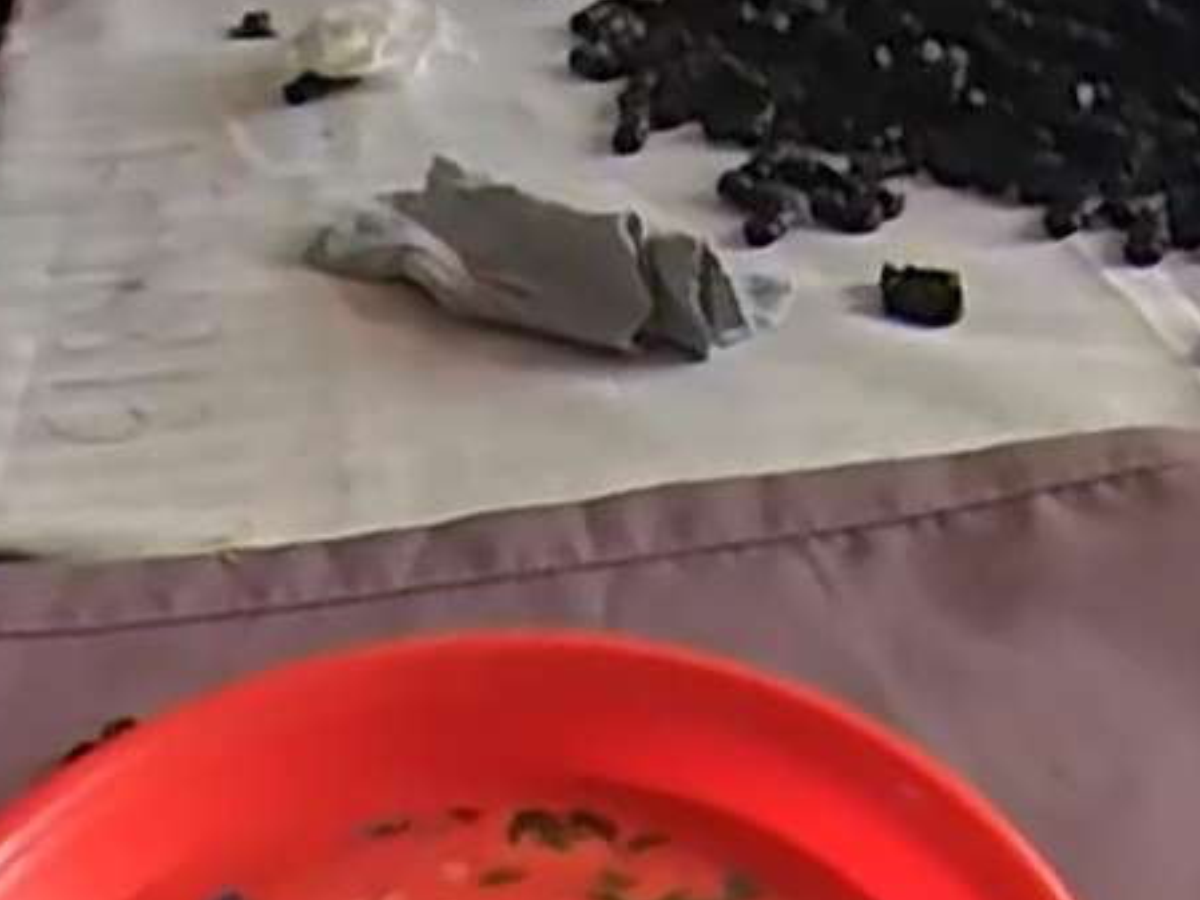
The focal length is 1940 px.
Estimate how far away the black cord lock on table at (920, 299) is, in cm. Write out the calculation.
Endpoints: (879, 295), (964, 295)
Actual size ≈ 3.0 cm
Apparent size = 964 - 879 = 85 px
Distance from the camera = focal length × actual size / apparent size = 1940 × 3.0 / 85 = 68.5 cm
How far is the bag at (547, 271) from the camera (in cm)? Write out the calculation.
Endpoints: (347, 210), (759, 330)
Actual size ≈ 15.5 cm
Apparent size = √((759 - 347)² + (330 - 210)²) = 429 px
Distance from the camera = focal length × actual size / apparent size = 1940 × 15.5 / 429 = 70.1 cm
